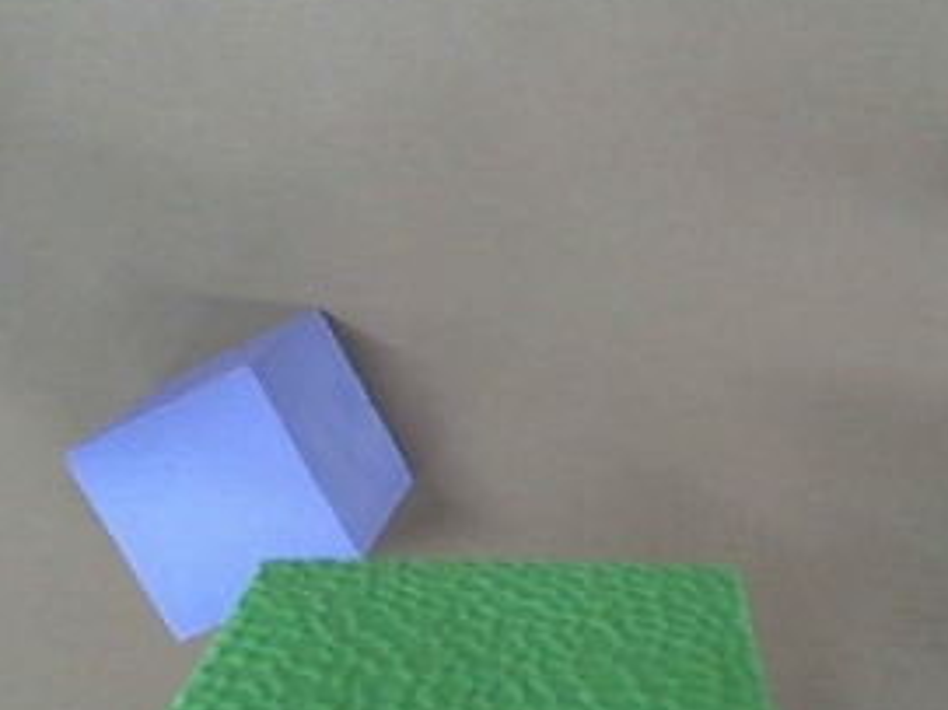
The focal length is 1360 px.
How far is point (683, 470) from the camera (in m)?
0.399
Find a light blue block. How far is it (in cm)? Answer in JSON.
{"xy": [257, 459], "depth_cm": 34.9}
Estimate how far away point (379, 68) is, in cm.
37.8
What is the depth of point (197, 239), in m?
0.398
